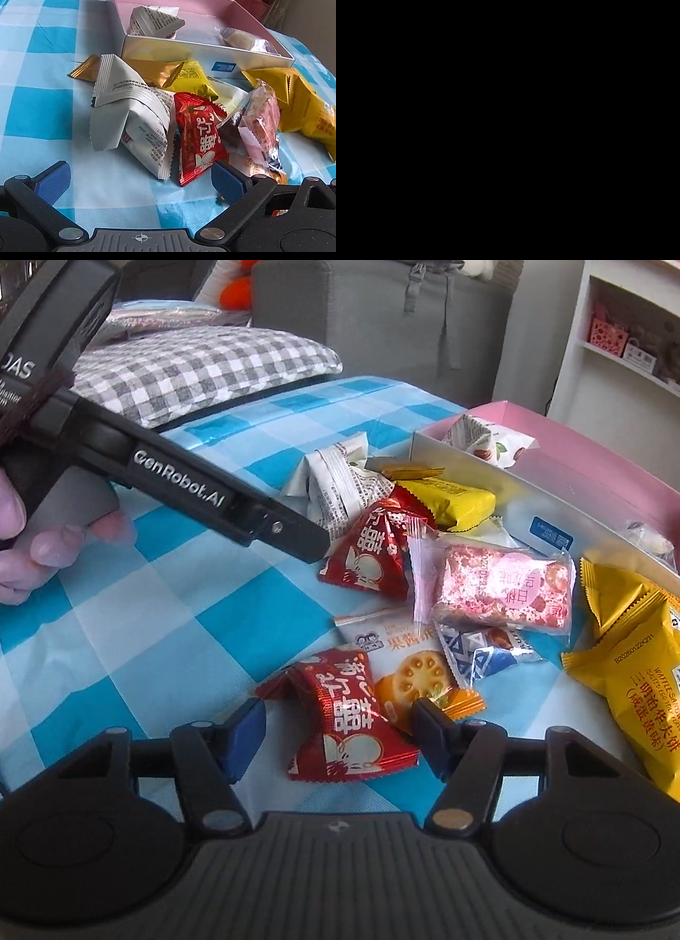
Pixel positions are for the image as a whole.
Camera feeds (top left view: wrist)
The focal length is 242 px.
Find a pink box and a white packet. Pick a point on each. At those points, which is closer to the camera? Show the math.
Pink box: pixel (206, 47), depth ~ 25.1 cm
White packet: pixel (129, 114), depth ~ 15.4 cm
Compare the depths: 15.4 < 25.1
Closer: white packet
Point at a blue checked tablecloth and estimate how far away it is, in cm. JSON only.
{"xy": [19, 108], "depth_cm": 18.4}
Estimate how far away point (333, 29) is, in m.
0.820
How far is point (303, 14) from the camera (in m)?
0.971
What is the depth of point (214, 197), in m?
0.175
